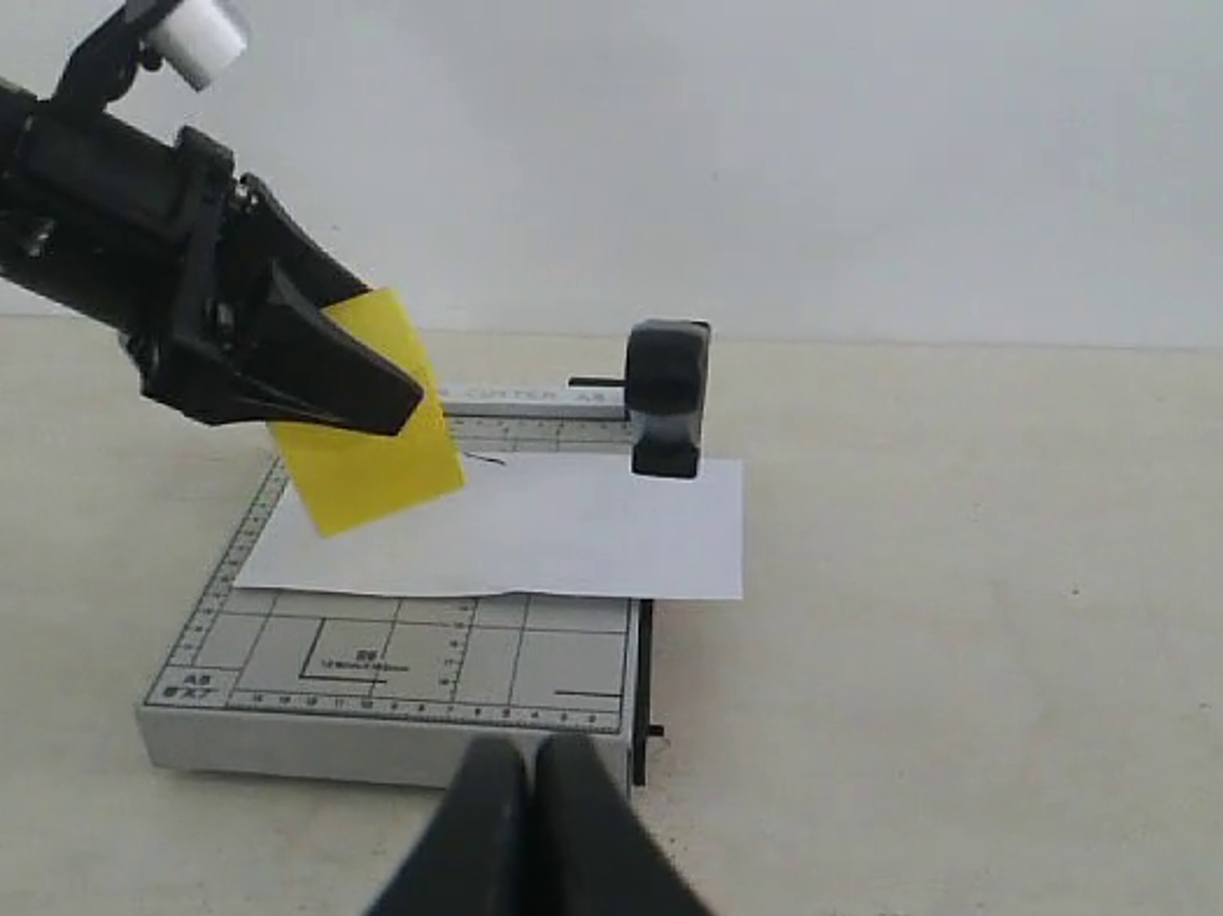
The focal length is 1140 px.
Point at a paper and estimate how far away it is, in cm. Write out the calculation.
Position in the image: (555, 523)
Opposite edges: (269, 522), (742, 526)
Size in the image = √((742 - 269)² + (526 - 522)²) = 473 px
Actual size ≈ 20.1 cm
Depth = focal length × actual size / size in the image = 1140 × 20.1 / 473 = 48.4 cm
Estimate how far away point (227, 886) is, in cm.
39.3
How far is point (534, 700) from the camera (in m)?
0.40
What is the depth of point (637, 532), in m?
0.48
